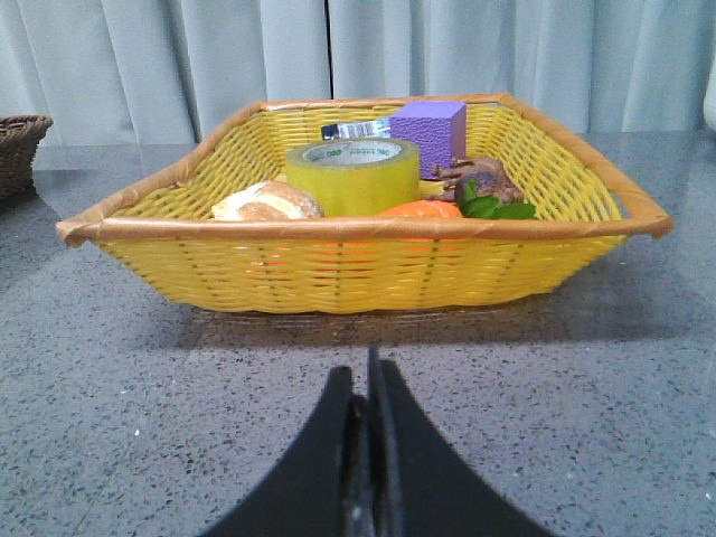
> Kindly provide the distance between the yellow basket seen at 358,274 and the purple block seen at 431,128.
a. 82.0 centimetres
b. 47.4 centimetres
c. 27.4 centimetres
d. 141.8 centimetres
c. 27.4 centimetres
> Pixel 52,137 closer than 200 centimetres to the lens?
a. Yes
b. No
a. Yes
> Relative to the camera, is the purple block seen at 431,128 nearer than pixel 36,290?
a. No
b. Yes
a. No
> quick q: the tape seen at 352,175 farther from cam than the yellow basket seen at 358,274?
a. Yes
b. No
a. Yes
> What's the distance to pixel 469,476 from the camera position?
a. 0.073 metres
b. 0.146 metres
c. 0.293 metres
a. 0.073 metres
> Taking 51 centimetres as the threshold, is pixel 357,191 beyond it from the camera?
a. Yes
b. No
b. No
